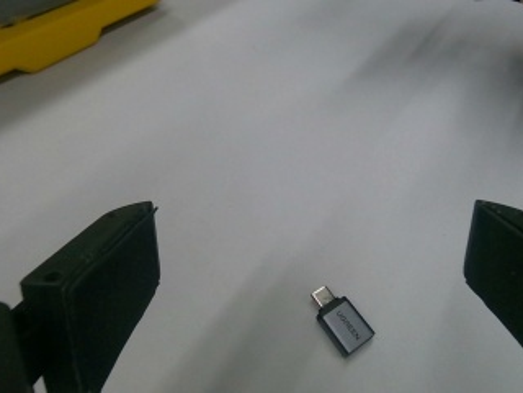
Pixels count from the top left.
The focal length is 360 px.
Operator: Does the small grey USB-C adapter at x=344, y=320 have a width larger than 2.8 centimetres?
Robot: no
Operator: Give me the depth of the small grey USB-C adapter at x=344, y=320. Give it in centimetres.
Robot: roughly 13.8 centimetres
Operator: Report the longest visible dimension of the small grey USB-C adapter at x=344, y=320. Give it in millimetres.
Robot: roughly 27 millimetres
